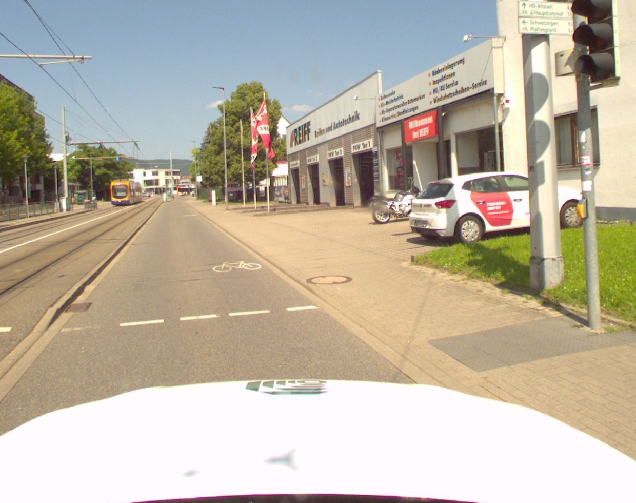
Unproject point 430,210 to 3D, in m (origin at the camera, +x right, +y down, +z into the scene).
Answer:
(2.36, -0.91, 10.92)

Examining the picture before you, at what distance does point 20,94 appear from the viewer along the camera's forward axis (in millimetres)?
42817

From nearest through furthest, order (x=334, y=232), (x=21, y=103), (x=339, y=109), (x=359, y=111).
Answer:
(x=334, y=232) → (x=359, y=111) → (x=339, y=109) → (x=21, y=103)

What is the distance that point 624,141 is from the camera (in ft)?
38.9

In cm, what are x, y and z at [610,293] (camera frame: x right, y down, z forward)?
(315, 42, 580)

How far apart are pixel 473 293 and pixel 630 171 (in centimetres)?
757

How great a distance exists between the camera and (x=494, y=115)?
16.3 metres

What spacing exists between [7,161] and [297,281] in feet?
137

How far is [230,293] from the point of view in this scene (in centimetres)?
753

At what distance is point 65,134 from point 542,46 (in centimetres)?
4805

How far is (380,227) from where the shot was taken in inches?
611

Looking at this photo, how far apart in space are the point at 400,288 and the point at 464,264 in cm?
148

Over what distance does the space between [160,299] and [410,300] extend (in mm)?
3541

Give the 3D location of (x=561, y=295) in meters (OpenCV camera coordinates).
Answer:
(2.78, 0.47, 6.10)

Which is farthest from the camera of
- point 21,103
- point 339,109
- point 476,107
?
point 21,103

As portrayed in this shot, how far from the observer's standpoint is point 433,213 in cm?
1082

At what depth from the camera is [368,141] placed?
25664 mm

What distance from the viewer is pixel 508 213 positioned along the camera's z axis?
10.4m

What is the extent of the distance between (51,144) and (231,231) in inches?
1419

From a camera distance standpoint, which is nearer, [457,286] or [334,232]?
[457,286]

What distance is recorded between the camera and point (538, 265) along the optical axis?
21.5ft

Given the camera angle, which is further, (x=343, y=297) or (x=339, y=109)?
(x=339, y=109)

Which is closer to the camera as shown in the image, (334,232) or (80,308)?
(80,308)
